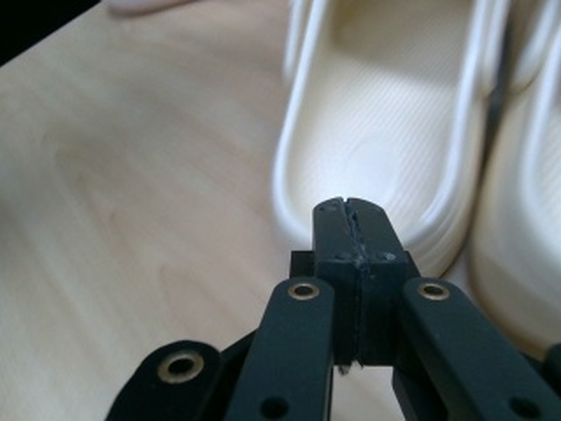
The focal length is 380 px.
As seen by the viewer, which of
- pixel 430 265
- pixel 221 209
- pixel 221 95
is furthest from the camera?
pixel 221 95

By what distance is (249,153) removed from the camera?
0.240 m

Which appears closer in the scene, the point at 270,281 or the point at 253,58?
the point at 270,281

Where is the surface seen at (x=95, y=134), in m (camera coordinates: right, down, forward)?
(-0.135, -0.056, 0.293)

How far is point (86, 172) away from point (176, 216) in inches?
3.48

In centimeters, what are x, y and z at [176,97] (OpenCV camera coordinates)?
(-7.7, -8.4, 29.1)

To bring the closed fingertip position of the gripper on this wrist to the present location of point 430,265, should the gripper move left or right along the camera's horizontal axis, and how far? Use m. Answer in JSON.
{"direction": "right", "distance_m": 0.045}

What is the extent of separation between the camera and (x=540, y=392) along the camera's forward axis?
0.047 meters

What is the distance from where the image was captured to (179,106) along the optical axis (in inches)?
11.21

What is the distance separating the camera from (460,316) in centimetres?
6.3

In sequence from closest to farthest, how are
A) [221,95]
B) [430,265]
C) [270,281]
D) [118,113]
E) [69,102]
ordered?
[430,265]
[270,281]
[221,95]
[118,113]
[69,102]

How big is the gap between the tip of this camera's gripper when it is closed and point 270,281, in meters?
0.086

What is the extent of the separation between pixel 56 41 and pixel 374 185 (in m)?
0.368

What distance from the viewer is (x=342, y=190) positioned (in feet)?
0.618

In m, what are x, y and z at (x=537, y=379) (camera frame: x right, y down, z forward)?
(0.035, 0.023, 0.049)

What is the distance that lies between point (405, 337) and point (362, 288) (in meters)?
0.013

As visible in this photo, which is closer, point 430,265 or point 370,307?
point 370,307

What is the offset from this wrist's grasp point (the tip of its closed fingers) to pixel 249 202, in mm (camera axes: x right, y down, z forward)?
(-36, -11, 108)

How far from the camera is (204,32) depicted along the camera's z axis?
1.084 ft

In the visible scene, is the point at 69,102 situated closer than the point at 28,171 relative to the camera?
No

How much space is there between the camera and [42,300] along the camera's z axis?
0.223m

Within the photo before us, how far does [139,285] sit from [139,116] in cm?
13.8

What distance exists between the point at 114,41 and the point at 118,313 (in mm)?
269

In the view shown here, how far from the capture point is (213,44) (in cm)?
31.7

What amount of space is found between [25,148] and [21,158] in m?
0.011

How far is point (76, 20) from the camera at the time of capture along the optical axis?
1.337 ft

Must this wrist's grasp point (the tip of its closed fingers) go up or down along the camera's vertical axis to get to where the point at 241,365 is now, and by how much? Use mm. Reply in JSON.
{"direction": "down", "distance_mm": 20}
